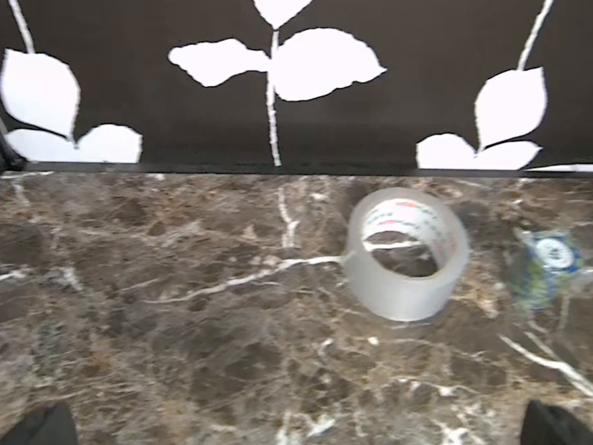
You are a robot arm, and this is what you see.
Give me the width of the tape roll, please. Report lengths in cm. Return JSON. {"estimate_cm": 9.2}
